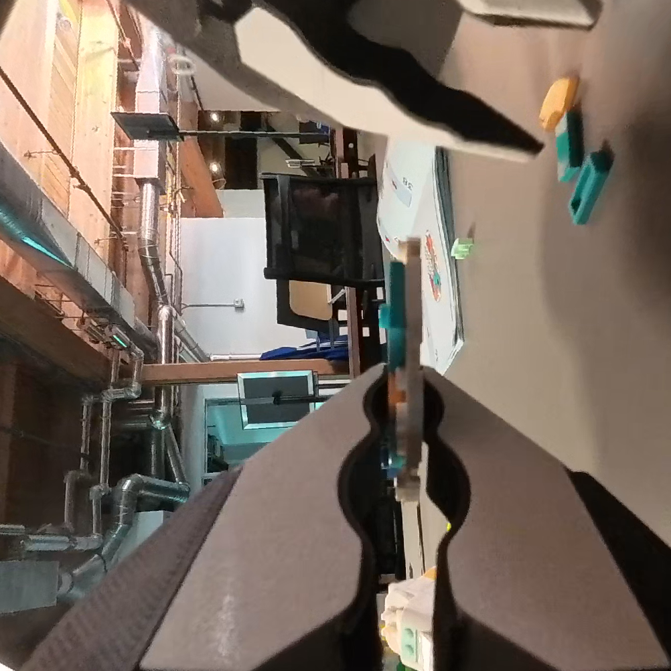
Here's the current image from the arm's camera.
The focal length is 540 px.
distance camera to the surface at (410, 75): 17 centimeters.
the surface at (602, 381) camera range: 13 centimeters.
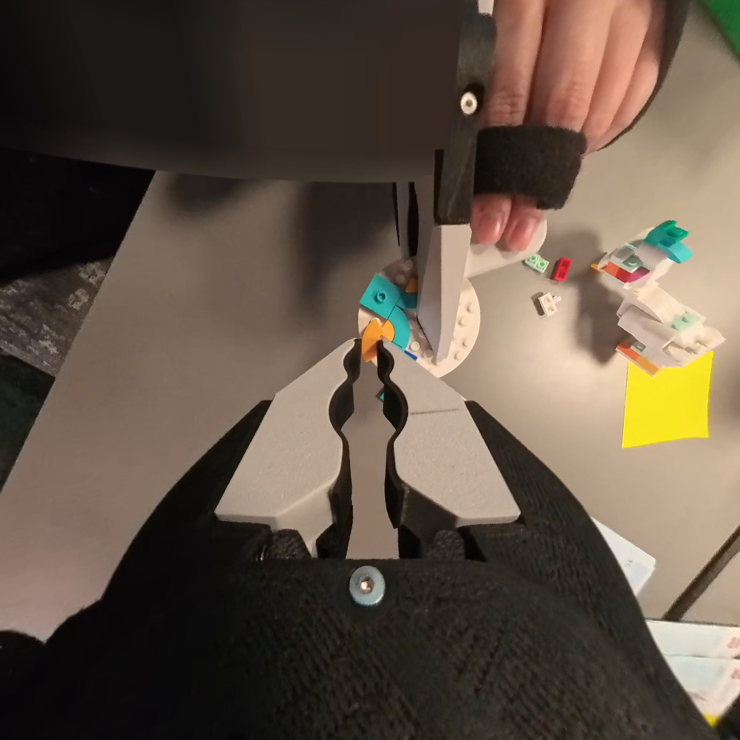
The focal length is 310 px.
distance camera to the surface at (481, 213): 13 centimeters.
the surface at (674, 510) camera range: 29 centimeters.
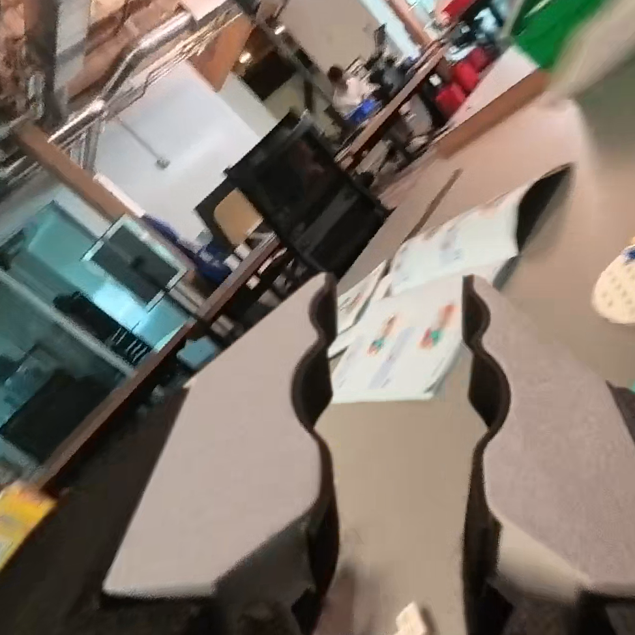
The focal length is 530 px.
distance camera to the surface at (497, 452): 8 centimeters.
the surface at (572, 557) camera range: 6 centimeters.
